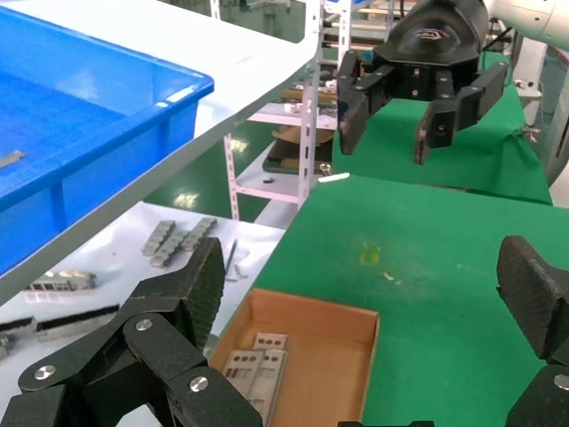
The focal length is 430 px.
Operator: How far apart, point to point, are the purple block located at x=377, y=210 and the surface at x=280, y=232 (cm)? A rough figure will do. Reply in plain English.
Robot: I don't see any purple block in this image.
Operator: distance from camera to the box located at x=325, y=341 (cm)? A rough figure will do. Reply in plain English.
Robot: From the lens, the box located at x=325, y=341 is about 58 centimeters away.
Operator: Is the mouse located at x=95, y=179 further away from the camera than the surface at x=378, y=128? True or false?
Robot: This image doesn't seem to have a mouse in it.
